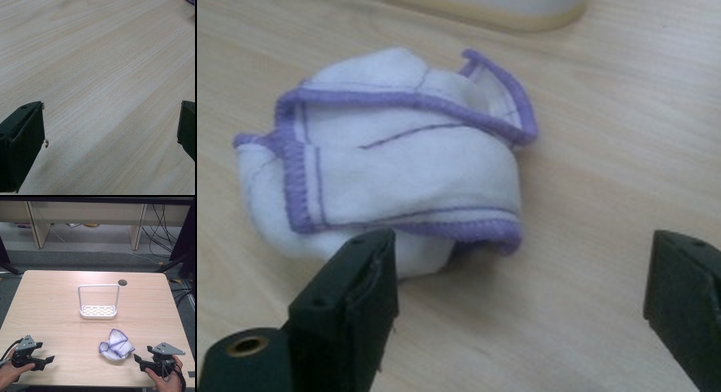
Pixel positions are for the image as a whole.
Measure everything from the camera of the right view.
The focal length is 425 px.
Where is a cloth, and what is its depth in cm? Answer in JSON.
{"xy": [392, 160], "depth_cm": 14.4}
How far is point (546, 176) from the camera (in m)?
0.19
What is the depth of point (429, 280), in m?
0.17
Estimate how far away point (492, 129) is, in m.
0.17
